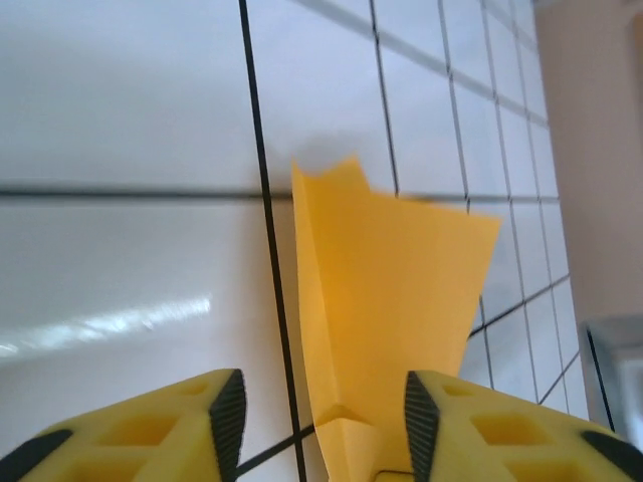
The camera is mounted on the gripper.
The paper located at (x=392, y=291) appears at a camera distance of 0.159 m.
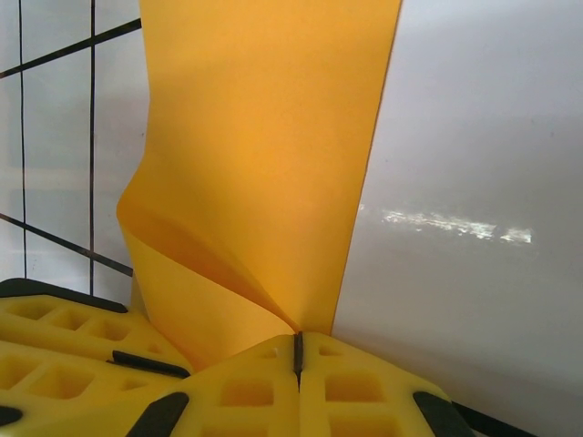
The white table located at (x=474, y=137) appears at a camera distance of 0.069 m.
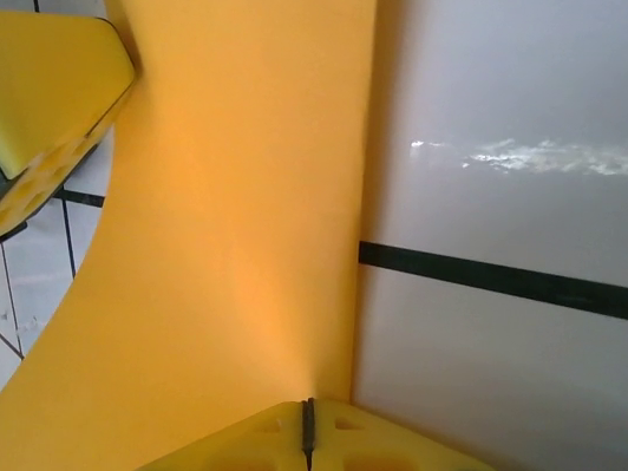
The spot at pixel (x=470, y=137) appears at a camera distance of 0.066 m.
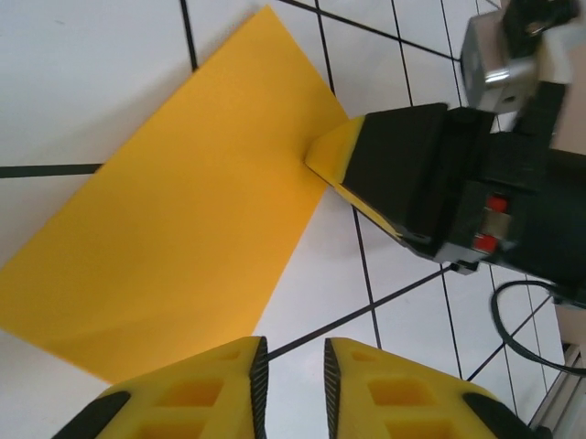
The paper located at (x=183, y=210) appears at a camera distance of 0.159 m.
